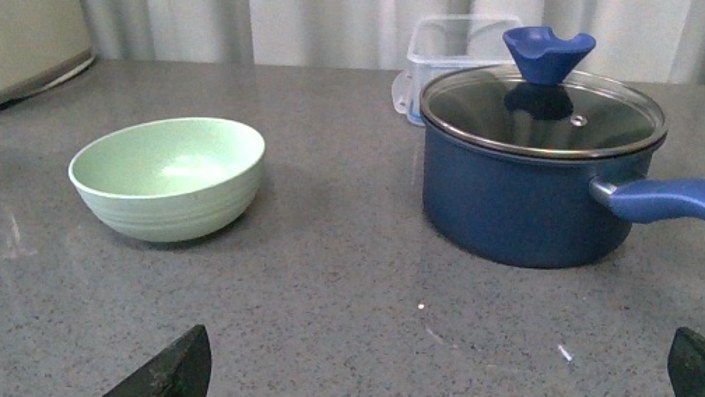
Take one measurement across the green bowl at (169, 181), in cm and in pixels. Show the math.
Actual size ~ 12.7 cm
Opposite edges: (70, 179), (260, 179)
Apparent size = 260 - 70 = 190 px
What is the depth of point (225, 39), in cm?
80.5
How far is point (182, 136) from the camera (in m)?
0.465
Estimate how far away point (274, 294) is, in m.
0.358
